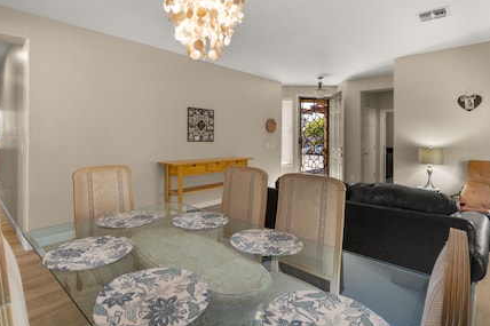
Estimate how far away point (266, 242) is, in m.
1.561
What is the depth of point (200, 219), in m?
1.960
